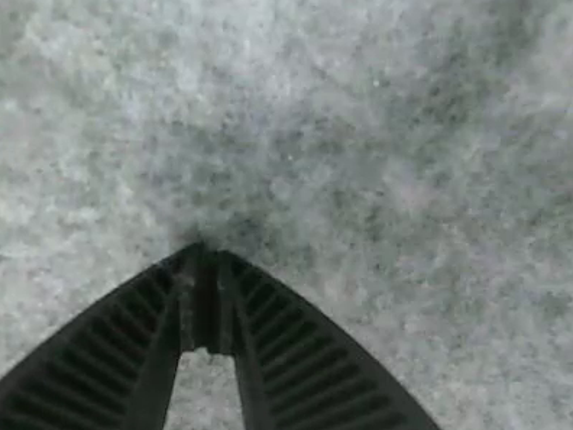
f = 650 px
camera range to pixel (497,144) - 115mm.
pixel (447,353) depth - 129mm.
camera depth of pixel (327,235) - 119mm.
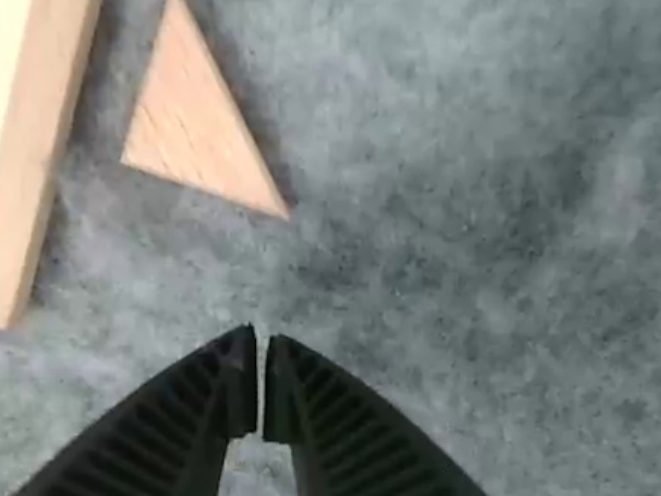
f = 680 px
camera range to pixel (494,46) - 136mm.
pixel (473,467) depth - 151mm.
camera depth of pixel (554,131) - 139mm.
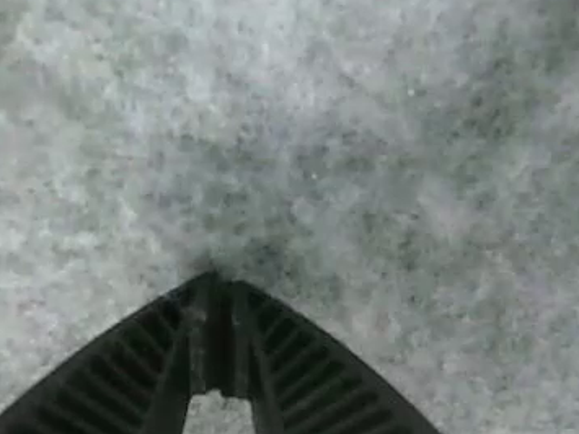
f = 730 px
camera range to pixel (203,181) - 113mm.
pixel (483,173) depth - 115mm.
camera depth of pixel (390,297) - 120mm.
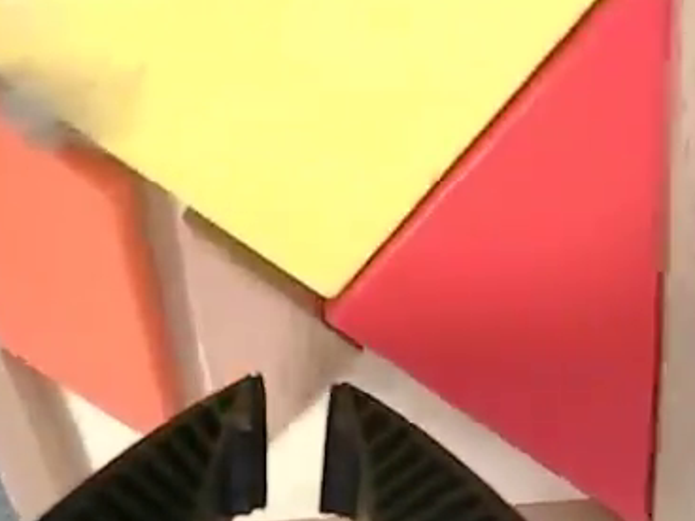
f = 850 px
camera range to pixel (389,272) - 128mm.
pixel (497,289) depth - 129mm.
camera depth of pixel (6,421) - 145mm.
